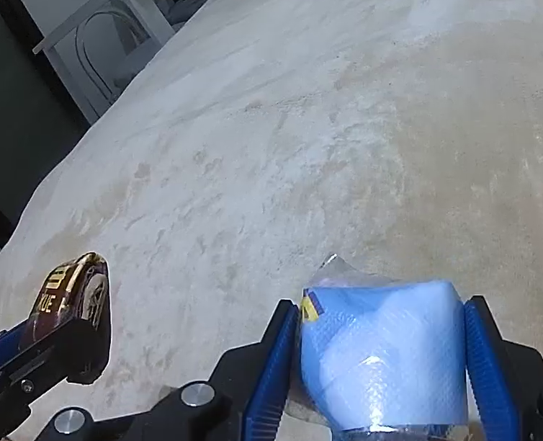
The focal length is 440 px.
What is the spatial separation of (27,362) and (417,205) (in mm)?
215

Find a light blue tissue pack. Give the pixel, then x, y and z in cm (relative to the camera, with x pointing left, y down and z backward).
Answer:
(383,352), at (-2.5, 3.1, -9.9)

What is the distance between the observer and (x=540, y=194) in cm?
21.5

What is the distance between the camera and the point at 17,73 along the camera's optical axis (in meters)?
1.44

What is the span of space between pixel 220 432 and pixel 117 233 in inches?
15.76

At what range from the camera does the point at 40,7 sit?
59.12 inches

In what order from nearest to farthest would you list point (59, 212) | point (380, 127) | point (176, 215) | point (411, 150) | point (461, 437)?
point (461, 437) < point (411, 150) < point (380, 127) < point (176, 215) < point (59, 212)

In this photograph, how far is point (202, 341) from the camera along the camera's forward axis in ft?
0.95

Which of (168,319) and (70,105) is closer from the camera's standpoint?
(168,319)

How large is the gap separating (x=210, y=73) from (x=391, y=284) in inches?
21.79

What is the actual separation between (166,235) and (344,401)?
1.023ft

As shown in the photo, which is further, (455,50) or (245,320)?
(455,50)

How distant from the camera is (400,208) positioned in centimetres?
24.7

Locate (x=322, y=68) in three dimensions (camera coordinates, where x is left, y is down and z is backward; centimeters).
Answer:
(-4.6, -14.5, -40.7)

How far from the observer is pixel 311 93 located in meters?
0.40

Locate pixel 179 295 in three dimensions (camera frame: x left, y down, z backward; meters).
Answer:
(0.071, 0.056, -0.329)

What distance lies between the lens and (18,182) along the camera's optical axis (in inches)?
56.81

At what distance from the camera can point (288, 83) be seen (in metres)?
0.43
